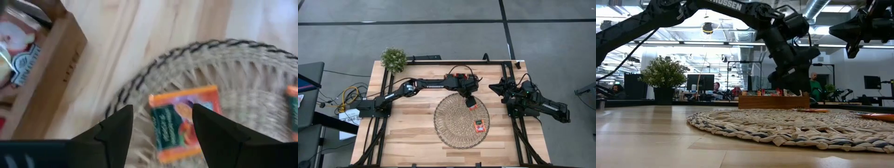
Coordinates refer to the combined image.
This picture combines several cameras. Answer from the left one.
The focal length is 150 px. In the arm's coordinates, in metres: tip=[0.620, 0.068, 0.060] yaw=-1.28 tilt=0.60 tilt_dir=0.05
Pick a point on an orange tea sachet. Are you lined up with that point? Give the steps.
Orange tea sachet: at (183, 122)
Where the gripper would land if it went straight down: (153, 114)
Offset right in the image ≈ 0.031 m
Offset up in the image ≈ -0.008 m
Image right, in the arm's axes = (cos(yaw), sin(yaw)) = (cos(-1.28), sin(-1.28)) = (0.287, -0.958)
Image up, in the arm's axes = (-sin(yaw), cos(yaw)) = (0.958, 0.287)
Move = offset right × image right + offset up × image up = 0.031 × (0.287, -0.958) + (-0.008) × (0.958, 0.287) = (0.001, -0.032) m
New position = tip + move = (0.620, 0.068) + (0.001, -0.032) = (0.621, 0.036) m
Length of the move = √(0.001² + (-0.032)²) = 0.032 m
Lined up (within 0.02 m)? 0.032 ≥ 0.02, so no
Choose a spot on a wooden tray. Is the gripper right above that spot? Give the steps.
Wooden tray: at (44, 81)
Where the gripper would land if it went straight down: (153, 114)
Offset right in the image ≈ -0.091 m
Offset up in the image ≈ 0.022 m
Image right, in the arm's axes = (cos(yaw), sin(yaw)) = (cos(-1.28), sin(-1.28)) = (0.287, -0.958)
Image up, in the arm's axes = (-sin(yaw), cos(yaw)) = (0.958, 0.287)
Move = offset right × image right + offset up × image up = -0.091 × (0.287, -0.958) + 0.022 × (0.958, 0.287) = (-0.005, 0.093) m
New position = tip + move = (0.620, 0.068) + (-0.005, 0.093) = (0.615, 0.161) m
Length of the move = √((-0.005)² + 0.093²) = 0.093 m
Lined up (within 0.02 m)? 0.093 ≥ 0.02, so no
